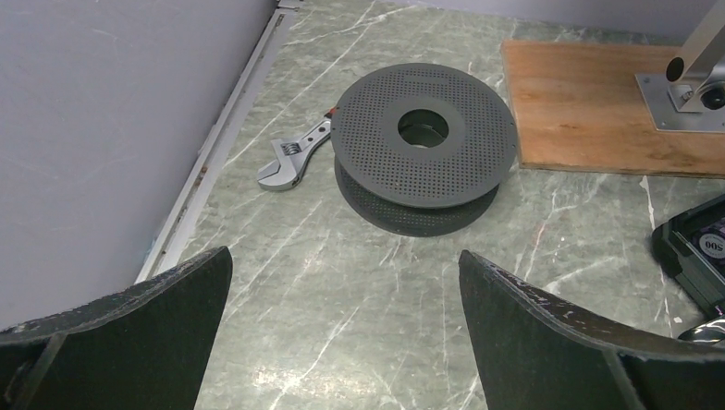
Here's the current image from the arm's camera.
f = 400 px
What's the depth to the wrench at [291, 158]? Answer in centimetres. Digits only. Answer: 47.8
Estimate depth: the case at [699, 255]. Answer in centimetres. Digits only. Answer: 37.1
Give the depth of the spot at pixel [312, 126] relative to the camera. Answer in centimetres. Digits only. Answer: 52.1
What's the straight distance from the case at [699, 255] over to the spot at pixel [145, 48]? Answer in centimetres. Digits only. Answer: 58.1
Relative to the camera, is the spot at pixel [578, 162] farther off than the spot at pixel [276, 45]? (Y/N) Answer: N
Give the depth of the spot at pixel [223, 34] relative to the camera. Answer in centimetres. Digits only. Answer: 55.4
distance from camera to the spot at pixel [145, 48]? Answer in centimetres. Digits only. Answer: 41.1
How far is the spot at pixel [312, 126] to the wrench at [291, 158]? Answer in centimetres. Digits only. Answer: 6.6
